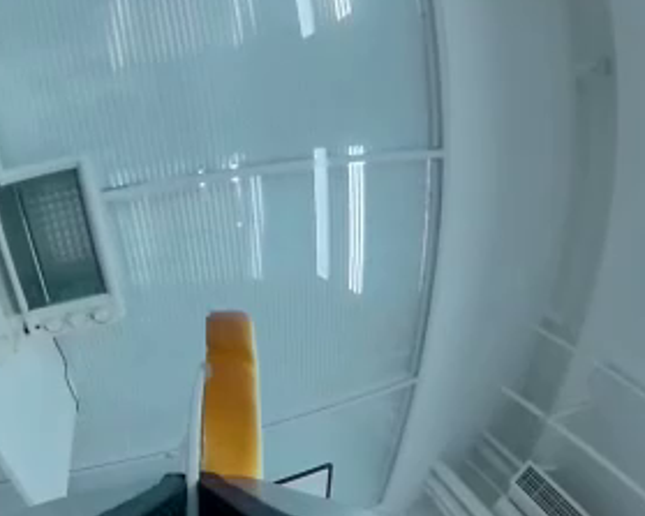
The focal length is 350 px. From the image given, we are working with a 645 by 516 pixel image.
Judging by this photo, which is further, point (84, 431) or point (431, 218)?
point (431, 218)

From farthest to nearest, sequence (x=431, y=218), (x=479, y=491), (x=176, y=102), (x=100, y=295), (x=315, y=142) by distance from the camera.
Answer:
1. (x=479, y=491)
2. (x=431, y=218)
3. (x=315, y=142)
4. (x=176, y=102)
5. (x=100, y=295)

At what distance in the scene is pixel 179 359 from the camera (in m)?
1.177

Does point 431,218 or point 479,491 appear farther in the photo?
point 479,491

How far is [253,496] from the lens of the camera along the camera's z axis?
80mm

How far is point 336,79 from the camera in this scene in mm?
1213

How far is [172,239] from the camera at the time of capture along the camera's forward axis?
105.7 centimetres

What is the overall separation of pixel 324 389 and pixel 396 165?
100.1cm

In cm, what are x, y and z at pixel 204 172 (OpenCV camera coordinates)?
(-35.4, -27.9, 105.6)

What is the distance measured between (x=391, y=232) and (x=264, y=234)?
558mm

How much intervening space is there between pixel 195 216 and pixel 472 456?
8.999 ft

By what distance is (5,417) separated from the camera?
445 millimetres

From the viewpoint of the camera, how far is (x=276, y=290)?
4.283ft

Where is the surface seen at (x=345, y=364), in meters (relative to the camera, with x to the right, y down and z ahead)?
(0.119, 0.475, 1.599)

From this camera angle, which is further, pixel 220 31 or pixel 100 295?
pixel 220 31

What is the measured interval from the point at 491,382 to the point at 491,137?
150.3 cm

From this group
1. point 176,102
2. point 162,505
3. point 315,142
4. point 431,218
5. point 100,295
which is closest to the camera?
point 162,505

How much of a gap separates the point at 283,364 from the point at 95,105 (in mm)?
1183

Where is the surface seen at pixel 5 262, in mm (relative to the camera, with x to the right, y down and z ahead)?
(-722, -11, 588)

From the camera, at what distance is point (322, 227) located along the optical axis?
1.335 m

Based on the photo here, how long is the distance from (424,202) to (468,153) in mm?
312

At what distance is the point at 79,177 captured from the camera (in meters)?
0.650

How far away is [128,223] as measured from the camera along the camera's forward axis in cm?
96.8
